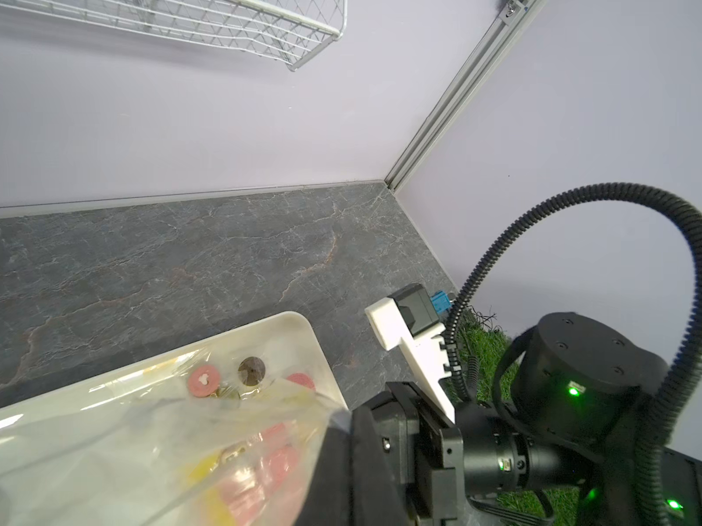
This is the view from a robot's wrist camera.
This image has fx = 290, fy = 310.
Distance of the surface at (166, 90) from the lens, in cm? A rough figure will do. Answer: 32
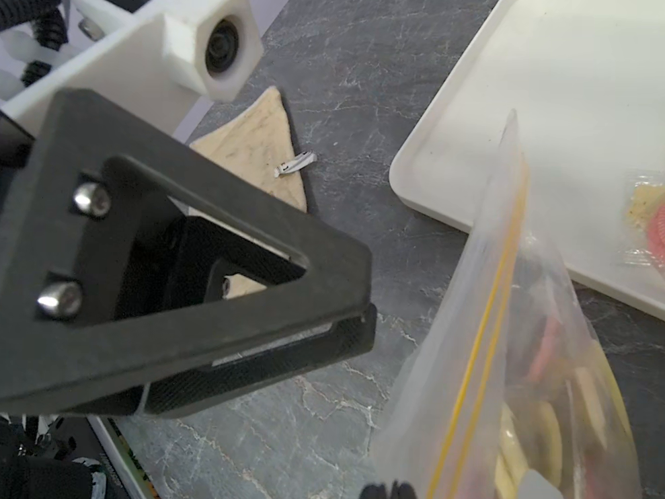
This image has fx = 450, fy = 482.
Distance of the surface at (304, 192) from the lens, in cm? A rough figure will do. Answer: 44
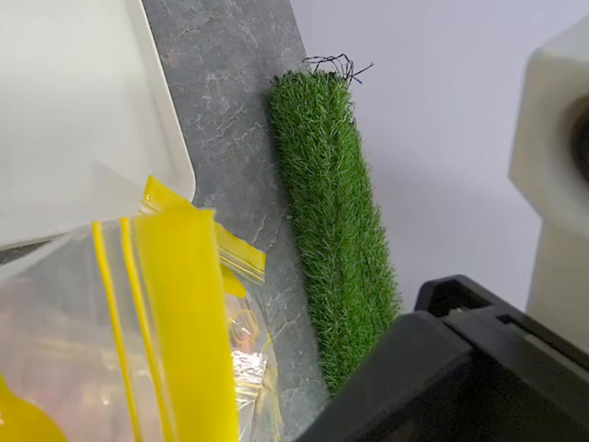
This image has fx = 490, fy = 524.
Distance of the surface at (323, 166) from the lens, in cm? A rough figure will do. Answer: 54
